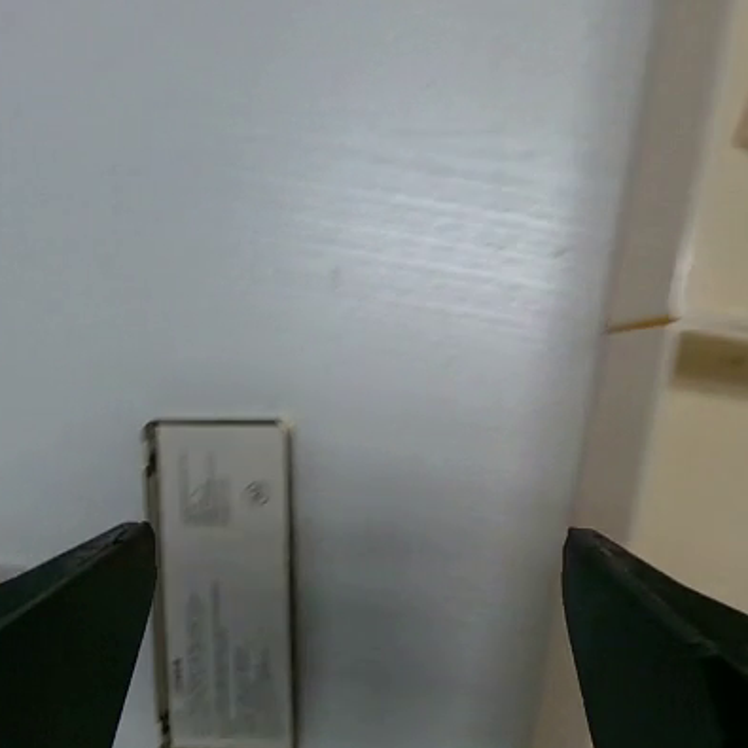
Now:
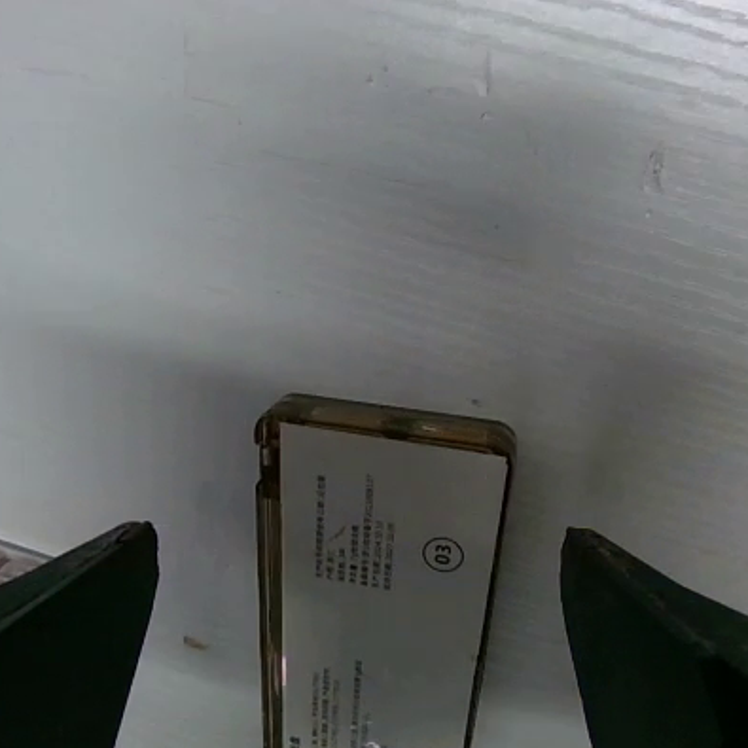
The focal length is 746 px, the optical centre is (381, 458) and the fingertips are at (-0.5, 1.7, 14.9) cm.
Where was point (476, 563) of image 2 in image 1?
[276, 496]
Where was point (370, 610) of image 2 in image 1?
[218, 543]
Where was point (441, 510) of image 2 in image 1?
[252, 463]
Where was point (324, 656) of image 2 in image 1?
[192, 585]
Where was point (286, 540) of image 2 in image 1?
[164, 503]
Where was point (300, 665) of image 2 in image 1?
[177, 597]
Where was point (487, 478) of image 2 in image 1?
[275, 440]
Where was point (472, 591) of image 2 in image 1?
[277, 516]
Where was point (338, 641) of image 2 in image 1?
[200, 571]
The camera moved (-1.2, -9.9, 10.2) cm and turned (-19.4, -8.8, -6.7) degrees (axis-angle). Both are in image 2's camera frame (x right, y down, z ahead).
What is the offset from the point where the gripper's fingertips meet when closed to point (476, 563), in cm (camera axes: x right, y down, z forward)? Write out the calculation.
Match in image 1: (276, 496)
Lens distortion: small
Without the rotation = (276, 496) rotated by (19.4, 8.8, 6.7) degrees = (402, 232)
Parallax in y = 232 − 563 = -331 px
Pixels from centre = 232 − 458 = -226 px
Depth = (focal length × move down − pixels from centre × move ahead) / parallax = (746 × (-9.9) − (-226) × 10.2) / (-331) = (-7385.4 − (-2305.2)) / (-331) = -5080.2 / (-331) = 15.3 cm
Right of the camera = (x − centre x) × depth / focal length = (476 − 381) × 15.3 / 746 = 1.9 cm
Down from the camera = (y − centre y) × depth / focal length = (563 − 458) × 15.3 / 746 = 2.2 cm
From the fingertips = (right, down, depth) − fingertips = (1.9, 2.2, 15.3) − (-0.5, 1.7, 14.9) = (2.4, 0.5, 0.4) cm
Between the fingers? maybe
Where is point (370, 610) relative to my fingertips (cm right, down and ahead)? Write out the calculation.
Match in image 1: (218, 543)
Lens distortion: small
Without the rotation = (218, 543) rotated by (19.4, 8.8, 6.7) degrees = (340, 275)
Parallax in y = 275 − 610 = -335 px
Pixels from centre = 275 − 458 = -183 px
Depth = (focal length × move down − pixels from centre × move ahead) / parallax = (746 × (-9.9) − (-183) × 10.2) / (-335) = (-7385.4 − (-1866.6)) / (-335) = -5518.8 / (-335) = 16.5 cm
Right of the camera = (x − centre x) × depth / focal length = (370 − 381) × 16.5 / 746 = -0.2 cm
Down from the camera = (y − centre y) × depth / focal length = (610 − 458) × 16.5 / 746 = 3.4 cm
From the fingertips = (right, down, depth) − fingertips = (-0.2, 3.4, 16.5) − (-0.5, 1.7, 14.9) = (0.3, 1.7, 1.6) cm
Between the fingers? no
